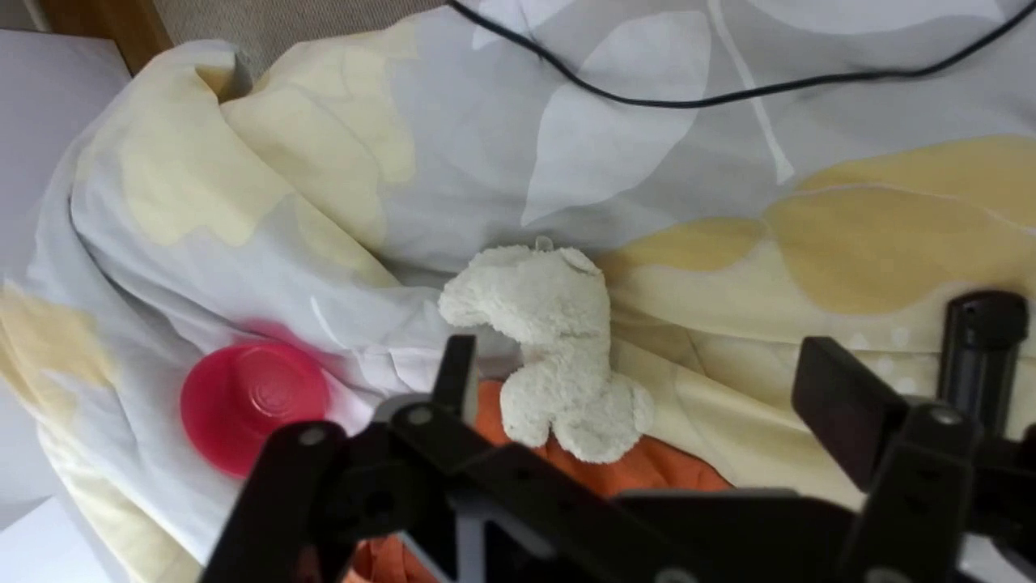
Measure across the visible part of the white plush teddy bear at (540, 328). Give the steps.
Actual span ≈ 17.5 cm
Edges: (497, 247), (612, 460)
Span in the image = sqrt((612 - 497)^2 + (460 - 247)^2) = 242 px
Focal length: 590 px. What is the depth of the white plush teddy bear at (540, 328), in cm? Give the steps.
Depth = focal length * actual span / span in the image = 590 * 17.5 / 242 = 42.7 cm
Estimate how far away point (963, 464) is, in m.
0.09
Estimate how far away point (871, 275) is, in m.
0.41
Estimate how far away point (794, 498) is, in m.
0.10
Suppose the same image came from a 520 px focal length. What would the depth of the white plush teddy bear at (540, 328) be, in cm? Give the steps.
Depth = focal length * actual span / span in the image = 520 * 17.5 / 242 = 37.6 cm
